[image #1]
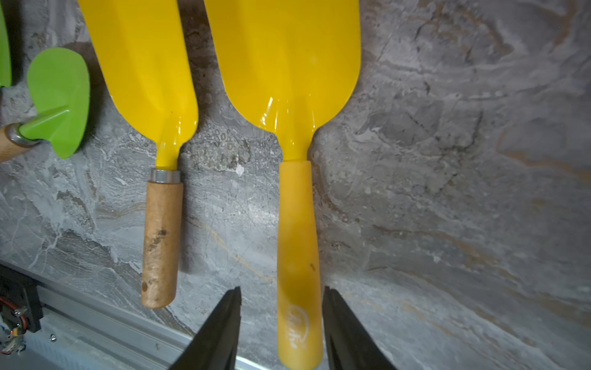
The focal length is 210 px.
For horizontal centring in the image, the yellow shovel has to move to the right.
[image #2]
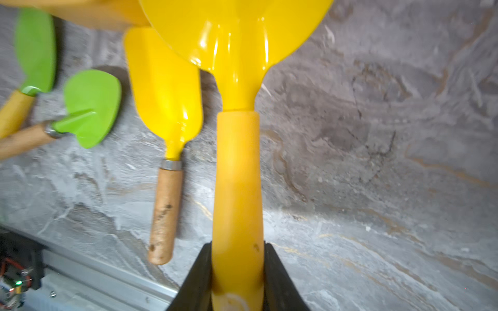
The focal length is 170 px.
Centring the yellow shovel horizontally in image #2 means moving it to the right.
